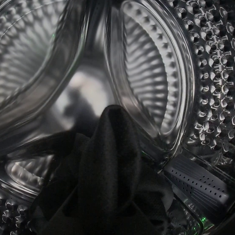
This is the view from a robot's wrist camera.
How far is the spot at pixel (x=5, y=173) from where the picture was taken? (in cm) 12.9 centimeters
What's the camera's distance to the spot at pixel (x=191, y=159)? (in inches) 8.9 inches
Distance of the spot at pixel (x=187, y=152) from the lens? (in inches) 9.6 inches
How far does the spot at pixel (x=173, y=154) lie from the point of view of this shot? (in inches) 10.3 inches
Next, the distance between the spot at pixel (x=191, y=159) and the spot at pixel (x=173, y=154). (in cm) 4.6 centimeters
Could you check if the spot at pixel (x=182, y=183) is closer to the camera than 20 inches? Yes
